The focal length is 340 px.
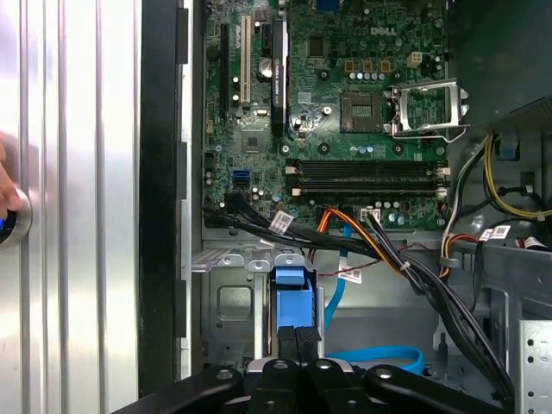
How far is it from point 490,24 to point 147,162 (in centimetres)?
30.7

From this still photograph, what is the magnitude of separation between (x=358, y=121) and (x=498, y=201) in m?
0.151

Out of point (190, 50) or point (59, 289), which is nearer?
point (190, 50)

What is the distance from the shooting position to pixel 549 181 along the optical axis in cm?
35.4

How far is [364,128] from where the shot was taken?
0.346 m

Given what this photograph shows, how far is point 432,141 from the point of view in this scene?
348mm

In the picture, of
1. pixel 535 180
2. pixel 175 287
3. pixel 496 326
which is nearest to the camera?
pixel 175 287

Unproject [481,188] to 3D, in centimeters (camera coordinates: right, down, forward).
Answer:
(21.9, -2.3, 35.7)

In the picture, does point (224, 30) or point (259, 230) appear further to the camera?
point (224, 30)

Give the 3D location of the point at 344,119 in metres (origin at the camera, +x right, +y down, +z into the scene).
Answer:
(0.072, -0.093, 0.347)

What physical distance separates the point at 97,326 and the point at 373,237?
0.299 meters

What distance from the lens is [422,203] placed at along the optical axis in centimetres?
34.8

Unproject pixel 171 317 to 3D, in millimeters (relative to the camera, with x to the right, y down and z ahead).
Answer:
(-55, 58, 184)

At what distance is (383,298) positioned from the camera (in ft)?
1.188

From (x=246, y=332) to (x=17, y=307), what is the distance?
0.244 metres

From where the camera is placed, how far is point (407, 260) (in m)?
0.294

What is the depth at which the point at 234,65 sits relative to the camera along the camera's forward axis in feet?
1.124

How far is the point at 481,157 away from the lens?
0.340 meters

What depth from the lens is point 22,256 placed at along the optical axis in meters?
0.359

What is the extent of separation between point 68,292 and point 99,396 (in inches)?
4.52

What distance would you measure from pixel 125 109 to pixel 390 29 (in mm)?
290

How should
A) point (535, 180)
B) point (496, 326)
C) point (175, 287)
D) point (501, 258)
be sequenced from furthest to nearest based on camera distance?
point (535, 180), point (496, 326), point (501, 258), point (175, 287)

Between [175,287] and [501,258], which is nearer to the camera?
[175,287]
